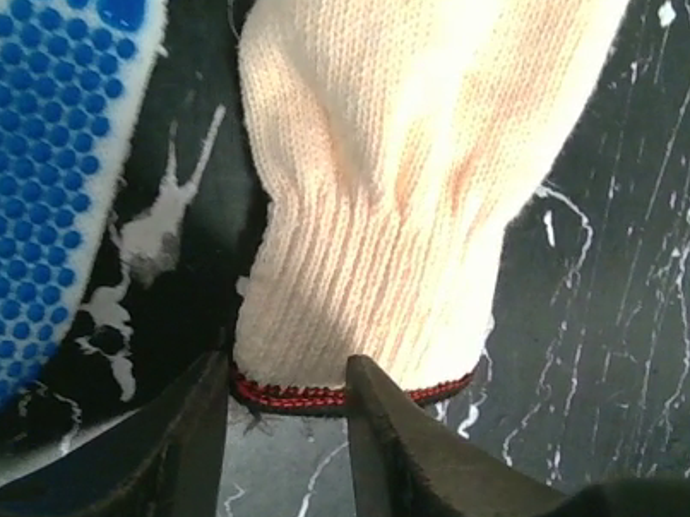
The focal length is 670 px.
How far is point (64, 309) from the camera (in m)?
0.125
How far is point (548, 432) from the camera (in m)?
0.217
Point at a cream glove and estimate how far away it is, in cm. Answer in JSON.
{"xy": [425, 47], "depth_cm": 12.4}
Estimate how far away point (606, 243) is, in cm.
20.0
